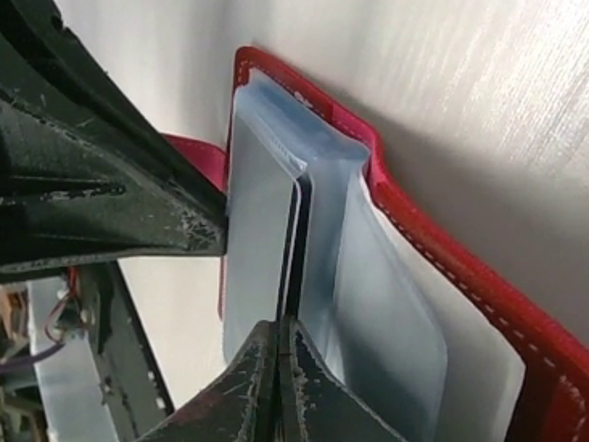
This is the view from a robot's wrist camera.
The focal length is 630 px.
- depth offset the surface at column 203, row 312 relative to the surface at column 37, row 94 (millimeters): 98
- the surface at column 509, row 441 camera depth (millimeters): 101
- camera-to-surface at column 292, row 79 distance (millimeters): 173
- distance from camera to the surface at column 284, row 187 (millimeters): 147
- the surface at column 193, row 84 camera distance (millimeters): 246
